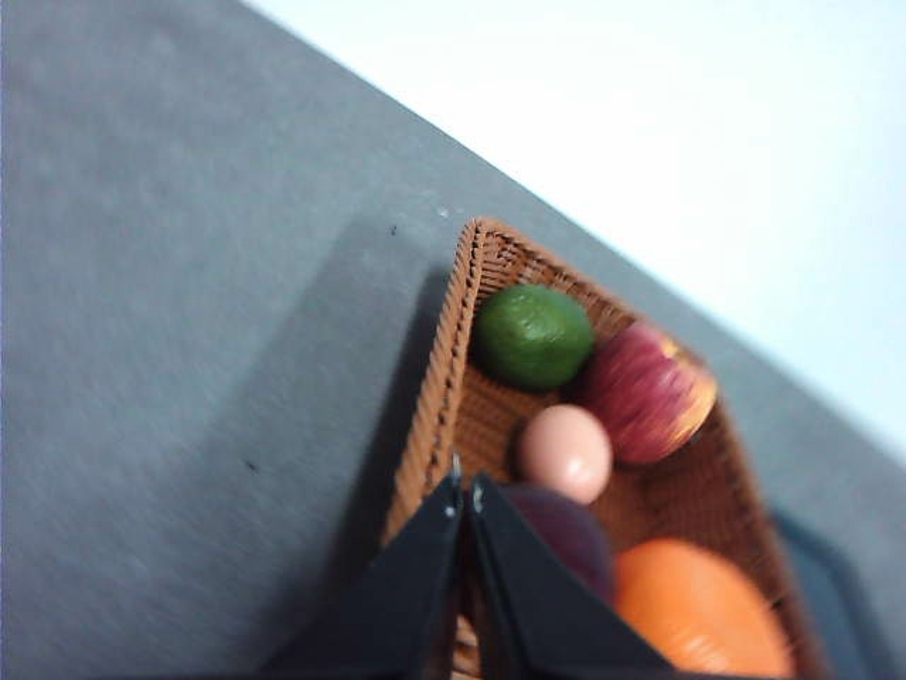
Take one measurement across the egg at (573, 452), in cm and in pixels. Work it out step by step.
Physical size ≈ 4.4 cm
Edge pixels: (523, 430), (610, 468)
Apparent size = √((610 - 523)² + (468 - 430)²) = 95 px
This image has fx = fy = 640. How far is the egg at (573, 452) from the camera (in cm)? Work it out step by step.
Distance = focal length · physical size / apparent size = 640 · 4.4 / 95 = 29.6 cm
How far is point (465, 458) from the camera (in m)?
0.31
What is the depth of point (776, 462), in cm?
56.2
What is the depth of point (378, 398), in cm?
31.8
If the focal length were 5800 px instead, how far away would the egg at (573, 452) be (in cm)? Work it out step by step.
Distance = focal length · physical size / apparent size = 5800 · 4.4 / 95 = 268.6 cm
